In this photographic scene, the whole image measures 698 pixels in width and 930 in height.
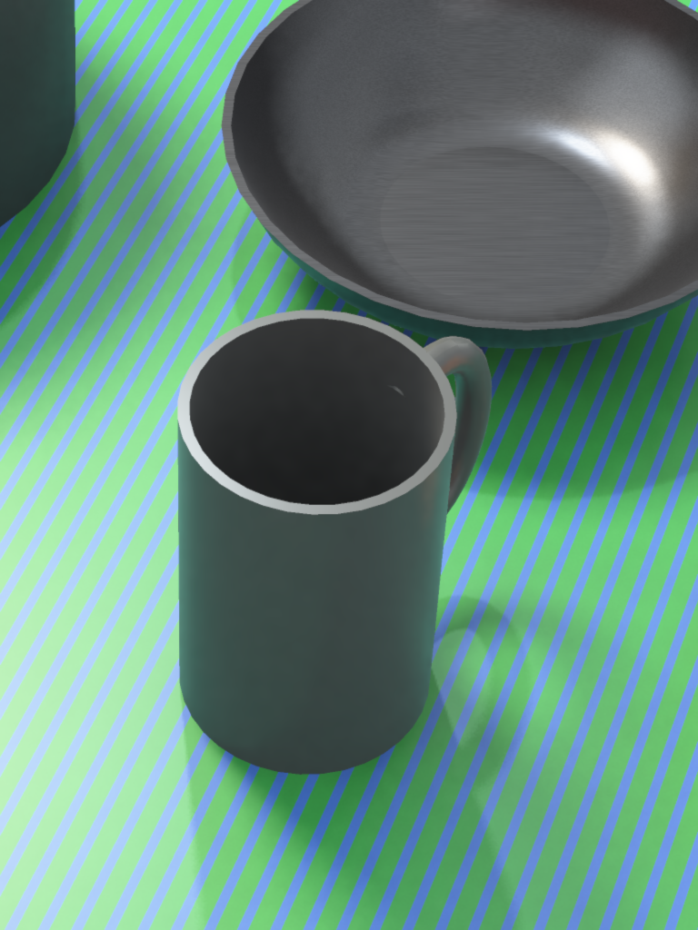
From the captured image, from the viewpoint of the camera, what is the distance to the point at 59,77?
90.5 centimetres

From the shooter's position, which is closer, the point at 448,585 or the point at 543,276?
the point at 448,585

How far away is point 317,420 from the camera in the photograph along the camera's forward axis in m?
0.765

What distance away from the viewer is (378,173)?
3.047 feet

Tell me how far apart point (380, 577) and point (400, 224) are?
0.224 metres

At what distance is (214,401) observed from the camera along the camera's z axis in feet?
2.428

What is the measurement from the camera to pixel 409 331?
887mm

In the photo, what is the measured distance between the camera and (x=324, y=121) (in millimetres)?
927

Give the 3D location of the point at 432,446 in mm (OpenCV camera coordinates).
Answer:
(22, -5, 740)

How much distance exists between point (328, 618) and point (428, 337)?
184 mm

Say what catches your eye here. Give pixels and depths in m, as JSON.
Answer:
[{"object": "mug", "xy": [318, 582], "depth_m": 0.711}]

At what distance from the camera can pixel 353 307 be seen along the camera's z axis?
2.930 feet

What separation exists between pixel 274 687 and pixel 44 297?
199mm

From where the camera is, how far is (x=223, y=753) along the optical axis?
0.776 metres

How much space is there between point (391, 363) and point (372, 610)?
0.066m

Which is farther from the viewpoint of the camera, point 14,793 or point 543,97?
point 543,97

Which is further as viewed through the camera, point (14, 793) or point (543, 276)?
point (543, 276)

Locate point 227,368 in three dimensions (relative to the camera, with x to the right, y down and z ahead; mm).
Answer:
(-32, -25, 736)
